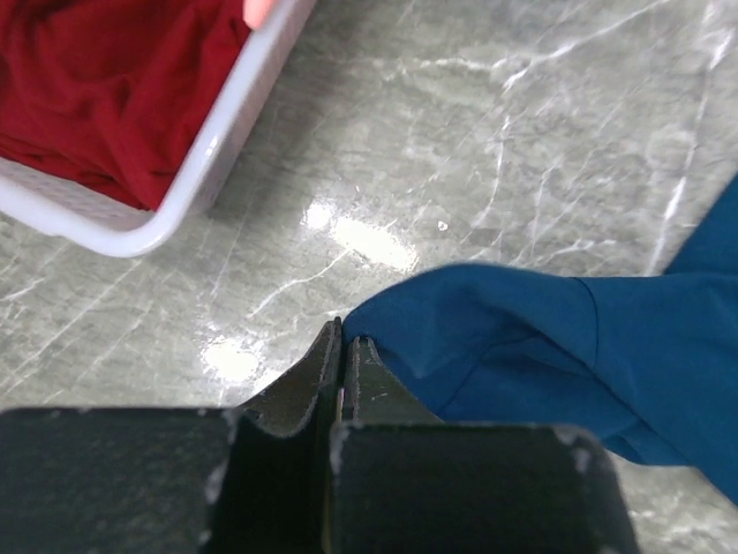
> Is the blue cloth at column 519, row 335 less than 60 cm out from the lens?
Yes
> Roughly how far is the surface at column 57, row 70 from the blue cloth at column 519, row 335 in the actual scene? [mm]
Looks like 309 mm.
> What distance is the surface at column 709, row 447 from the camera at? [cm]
Somewhere near 28.5 cm.
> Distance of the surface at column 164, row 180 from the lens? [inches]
9.2 in from the camera.
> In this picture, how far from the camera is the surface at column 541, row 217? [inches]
About 12.8 in.
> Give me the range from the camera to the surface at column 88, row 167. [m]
Maybe 0.272 m.
